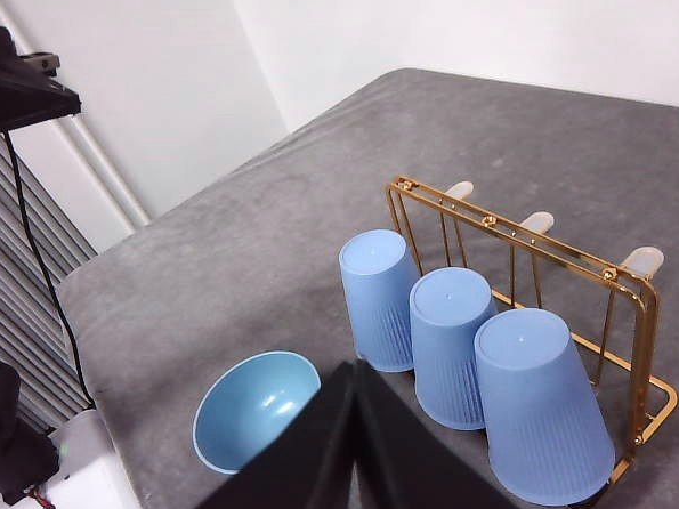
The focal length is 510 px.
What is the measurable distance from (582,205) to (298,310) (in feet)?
1.174

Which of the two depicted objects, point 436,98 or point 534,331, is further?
point 436,98

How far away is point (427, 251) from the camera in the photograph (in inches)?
24.68

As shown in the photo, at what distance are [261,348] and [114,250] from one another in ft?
1.404

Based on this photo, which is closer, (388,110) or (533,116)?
(533,116)

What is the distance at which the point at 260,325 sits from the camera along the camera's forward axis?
2.047 feet

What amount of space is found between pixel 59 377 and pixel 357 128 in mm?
1278

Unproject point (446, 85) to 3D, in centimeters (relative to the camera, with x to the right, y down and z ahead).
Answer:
(20.0, -31.7, 95.7)

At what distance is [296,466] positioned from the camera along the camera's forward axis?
7.7cm

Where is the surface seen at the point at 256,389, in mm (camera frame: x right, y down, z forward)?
(-81, 132, 505)

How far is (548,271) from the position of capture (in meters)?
0.542

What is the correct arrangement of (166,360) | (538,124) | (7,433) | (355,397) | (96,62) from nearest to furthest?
1. (355,397)
2. (7,433)
3. (166,360)
4. (538,124)
5. (96,62)

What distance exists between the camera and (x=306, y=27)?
1.267 m

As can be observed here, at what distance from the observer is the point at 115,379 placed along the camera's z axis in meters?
0.636

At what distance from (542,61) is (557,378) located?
2.175 ft

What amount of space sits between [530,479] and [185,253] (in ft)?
2.039

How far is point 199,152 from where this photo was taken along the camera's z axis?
1.591 m

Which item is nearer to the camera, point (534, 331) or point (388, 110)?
point (534, 331)

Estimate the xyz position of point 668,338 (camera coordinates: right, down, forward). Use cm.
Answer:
(28.5, 7.3, 44.2)

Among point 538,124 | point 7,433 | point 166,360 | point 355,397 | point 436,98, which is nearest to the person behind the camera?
point 355,397

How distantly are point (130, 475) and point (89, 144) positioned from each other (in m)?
1.163

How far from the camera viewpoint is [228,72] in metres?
1.522

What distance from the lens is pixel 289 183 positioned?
87.1 centimetres
